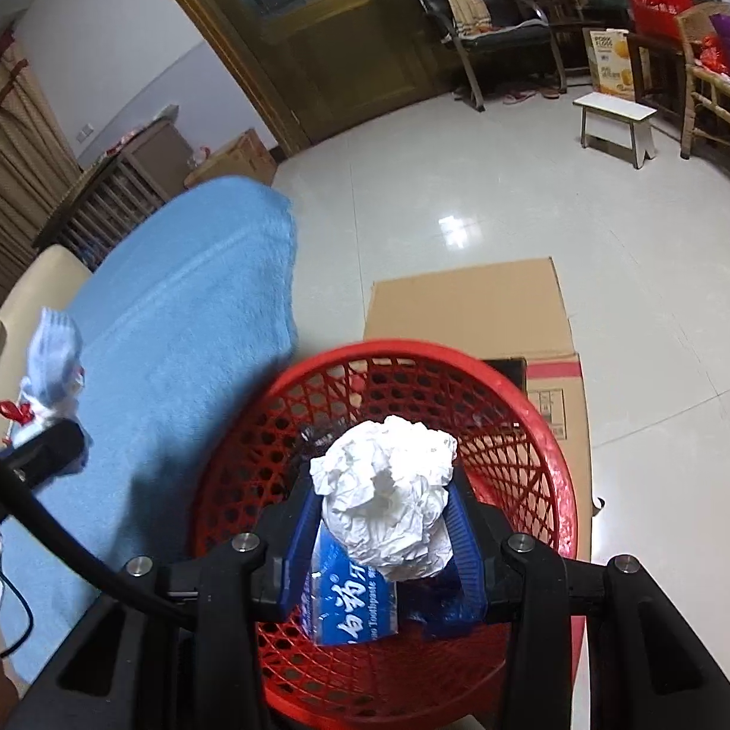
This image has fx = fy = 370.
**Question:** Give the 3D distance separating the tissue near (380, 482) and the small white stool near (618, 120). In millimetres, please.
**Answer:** approx 1499 millimetres

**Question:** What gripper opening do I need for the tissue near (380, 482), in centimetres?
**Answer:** It measures about 4 centimetres.

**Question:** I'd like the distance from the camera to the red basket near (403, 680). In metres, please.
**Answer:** The camera is 0.16 metres from the red basket near (403, 680).

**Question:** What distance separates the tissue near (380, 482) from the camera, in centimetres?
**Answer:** It's about 10 centimetres away.

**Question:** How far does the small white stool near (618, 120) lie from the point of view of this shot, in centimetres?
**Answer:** It's about 86 centimetres away.

